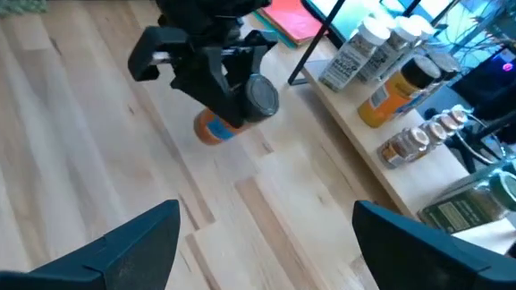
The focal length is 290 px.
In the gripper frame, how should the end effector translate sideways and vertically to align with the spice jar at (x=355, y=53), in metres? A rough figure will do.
0.15 m to the right / 0.06 m up
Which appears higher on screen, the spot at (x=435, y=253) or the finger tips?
the finger tips
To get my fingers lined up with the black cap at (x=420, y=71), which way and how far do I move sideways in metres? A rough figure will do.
0.23 m to the right
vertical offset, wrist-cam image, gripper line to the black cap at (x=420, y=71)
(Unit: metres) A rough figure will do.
0.03 m up
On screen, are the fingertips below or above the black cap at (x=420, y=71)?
below
